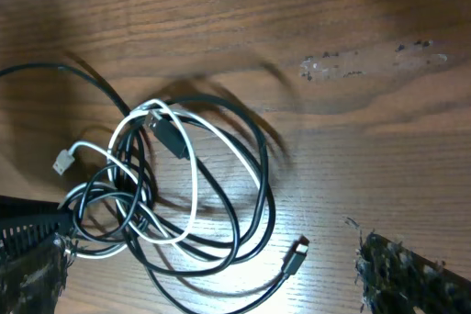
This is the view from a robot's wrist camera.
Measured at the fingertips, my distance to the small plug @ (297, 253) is six inches.
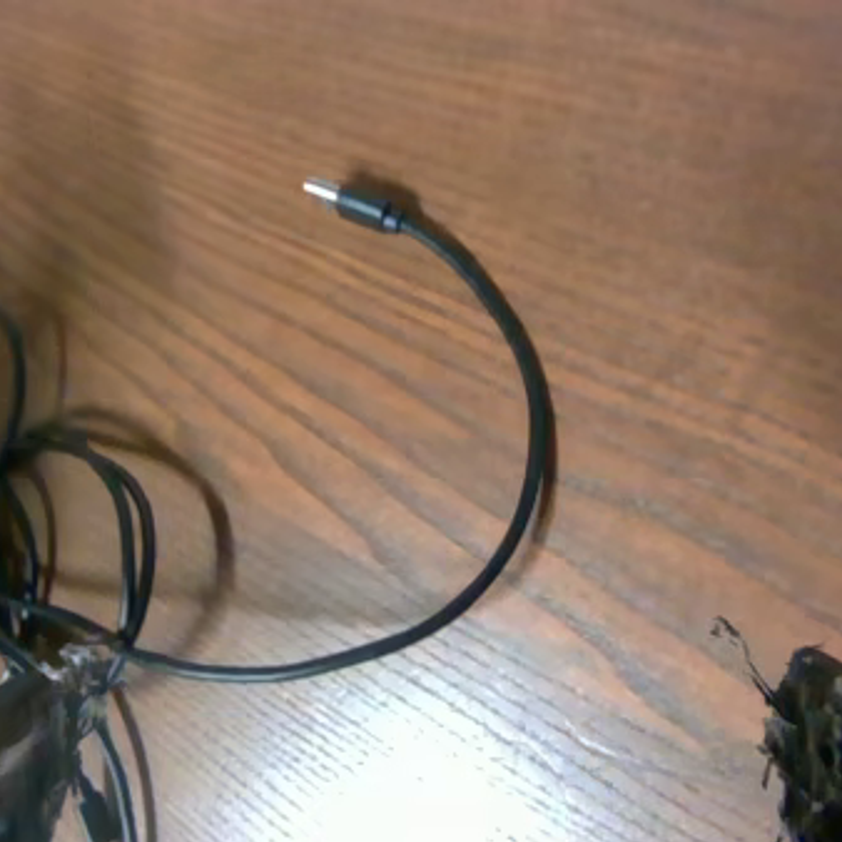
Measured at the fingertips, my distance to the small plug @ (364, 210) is eight inches.
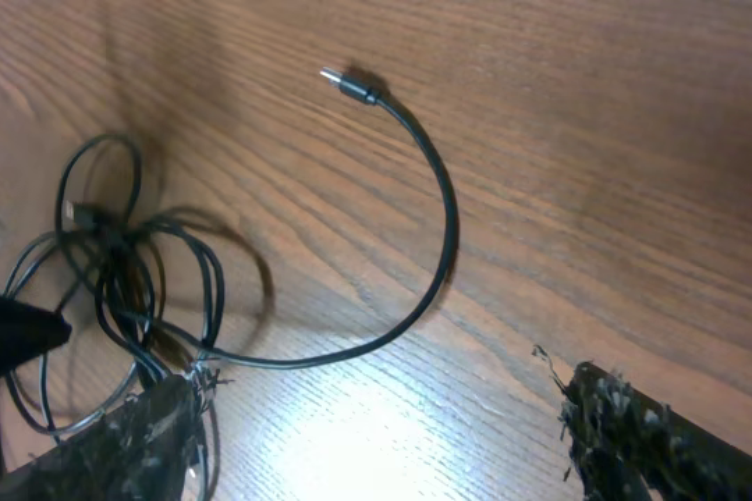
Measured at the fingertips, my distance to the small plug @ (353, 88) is eight inches.
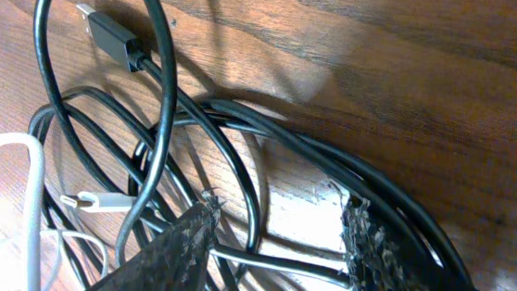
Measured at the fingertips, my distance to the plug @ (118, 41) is four inches.
